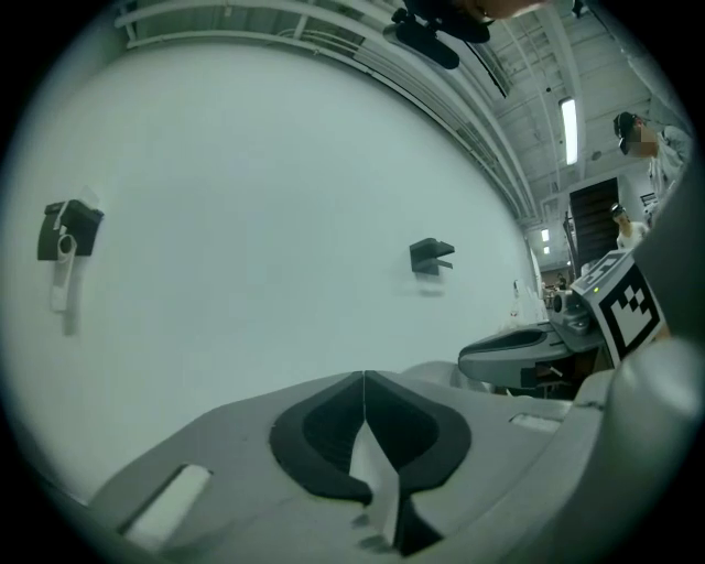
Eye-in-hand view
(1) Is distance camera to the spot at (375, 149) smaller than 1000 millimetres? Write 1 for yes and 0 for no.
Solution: 1
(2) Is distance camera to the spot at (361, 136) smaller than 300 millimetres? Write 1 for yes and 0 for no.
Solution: 0
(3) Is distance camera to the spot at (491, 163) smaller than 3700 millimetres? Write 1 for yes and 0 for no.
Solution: 1
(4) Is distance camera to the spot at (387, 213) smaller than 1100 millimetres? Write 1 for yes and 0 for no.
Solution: 1
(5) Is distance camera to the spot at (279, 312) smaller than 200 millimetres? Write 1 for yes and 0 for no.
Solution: 0
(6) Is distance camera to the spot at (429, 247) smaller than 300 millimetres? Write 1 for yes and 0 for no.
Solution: 0
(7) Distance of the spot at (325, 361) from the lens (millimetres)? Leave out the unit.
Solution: 370
